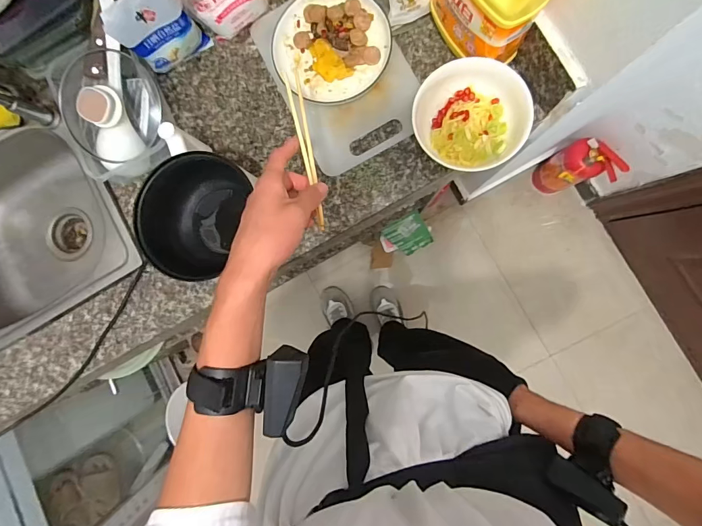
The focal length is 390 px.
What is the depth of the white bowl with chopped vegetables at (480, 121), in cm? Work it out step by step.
Endpoints: (411, 114), (534, 114)
Physical span ≈ 18.0 cm
Span in pixels = 534 - 411 = 123 px
Depth = focal length * physical span / span in pixels = 390 * 18.0 / 123 = 57.1 cm
